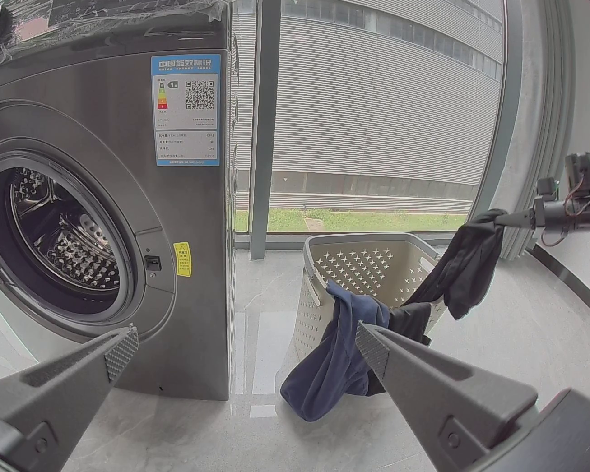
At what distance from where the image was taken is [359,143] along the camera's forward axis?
1.069 meters

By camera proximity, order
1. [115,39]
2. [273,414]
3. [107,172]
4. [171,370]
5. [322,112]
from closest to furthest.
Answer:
[115,39] → [107,172] → [171,370] → [273,414] → [322,112]

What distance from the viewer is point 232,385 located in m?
0.574

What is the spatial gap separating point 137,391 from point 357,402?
0.588 metres

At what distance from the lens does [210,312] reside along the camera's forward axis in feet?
1.081

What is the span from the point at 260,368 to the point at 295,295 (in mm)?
339

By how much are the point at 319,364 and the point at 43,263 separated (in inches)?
24.10

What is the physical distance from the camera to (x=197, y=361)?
39.9cm

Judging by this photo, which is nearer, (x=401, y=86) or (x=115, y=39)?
(x=115, y=39)

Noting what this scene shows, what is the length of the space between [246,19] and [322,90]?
16.76 inches

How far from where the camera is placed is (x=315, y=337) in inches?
21.54

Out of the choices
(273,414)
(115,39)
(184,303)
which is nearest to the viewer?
(115,39)

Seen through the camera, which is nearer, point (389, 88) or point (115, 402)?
point (115, 402)

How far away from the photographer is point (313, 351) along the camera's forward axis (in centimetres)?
46.0

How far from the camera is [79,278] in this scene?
0.370 m

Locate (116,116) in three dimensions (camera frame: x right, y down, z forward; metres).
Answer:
(-0.172, -0.118, 0.168)

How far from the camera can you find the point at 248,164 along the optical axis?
0.928 metres

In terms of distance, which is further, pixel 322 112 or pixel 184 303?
pixel 322 112

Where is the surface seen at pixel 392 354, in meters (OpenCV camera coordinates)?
(0.038, 0.045, 0.085)

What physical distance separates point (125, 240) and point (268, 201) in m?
0.720

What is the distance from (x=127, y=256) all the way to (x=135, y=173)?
0.122 meters

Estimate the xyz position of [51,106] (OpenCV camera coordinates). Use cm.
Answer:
(-25.3, -13.7, 13.9)

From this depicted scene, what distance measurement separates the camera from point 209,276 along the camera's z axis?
0.957 feet
